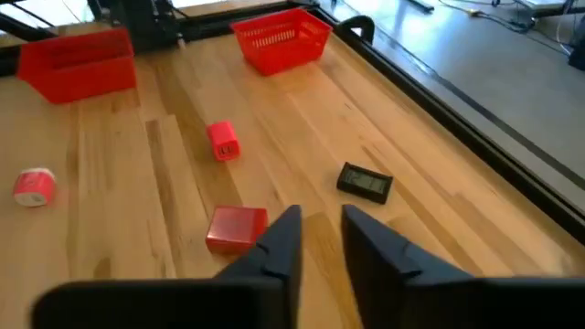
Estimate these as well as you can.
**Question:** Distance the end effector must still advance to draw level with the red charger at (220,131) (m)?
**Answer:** Approx. 0.281 m

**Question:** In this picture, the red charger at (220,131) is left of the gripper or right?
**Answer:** Left

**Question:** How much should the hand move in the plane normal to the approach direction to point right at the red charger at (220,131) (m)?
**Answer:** Left by 0.113 m; down by 0.040 m

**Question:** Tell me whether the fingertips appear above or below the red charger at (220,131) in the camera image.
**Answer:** Below

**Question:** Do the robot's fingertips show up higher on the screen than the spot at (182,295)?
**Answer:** Yes

